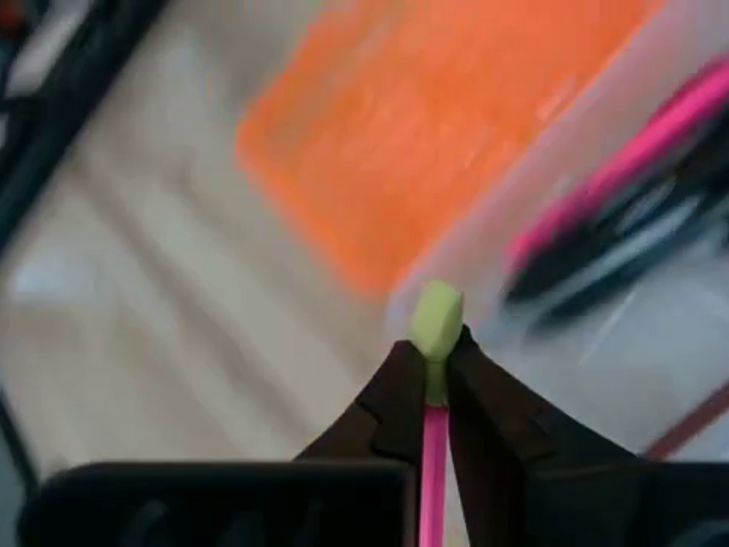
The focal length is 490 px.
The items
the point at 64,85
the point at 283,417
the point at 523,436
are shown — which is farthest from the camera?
the point at 64,85

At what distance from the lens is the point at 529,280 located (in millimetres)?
214

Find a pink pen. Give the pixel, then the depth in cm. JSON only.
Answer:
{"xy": [640, 145], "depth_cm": 20.2}

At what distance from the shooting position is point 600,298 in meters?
0.203

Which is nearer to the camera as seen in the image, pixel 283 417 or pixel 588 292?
pixel 588 292

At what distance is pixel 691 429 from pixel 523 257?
93mm

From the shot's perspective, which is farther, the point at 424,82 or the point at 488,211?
the point at 424,82

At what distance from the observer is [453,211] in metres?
0.250

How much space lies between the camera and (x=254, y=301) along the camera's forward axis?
0.996ft

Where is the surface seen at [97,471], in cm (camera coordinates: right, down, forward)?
(-1.9, 1.4, 3.5)

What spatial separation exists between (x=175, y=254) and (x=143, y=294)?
38mm

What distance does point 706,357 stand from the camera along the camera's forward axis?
0.601 ft

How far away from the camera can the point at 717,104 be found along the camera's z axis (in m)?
0.194

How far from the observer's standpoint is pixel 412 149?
27.0cm

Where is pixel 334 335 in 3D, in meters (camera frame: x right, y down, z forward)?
(-0.016, 0.034, 0.271)

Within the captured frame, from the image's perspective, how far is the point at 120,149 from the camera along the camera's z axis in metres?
0.409

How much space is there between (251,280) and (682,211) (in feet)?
0.763

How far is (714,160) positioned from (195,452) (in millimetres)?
307
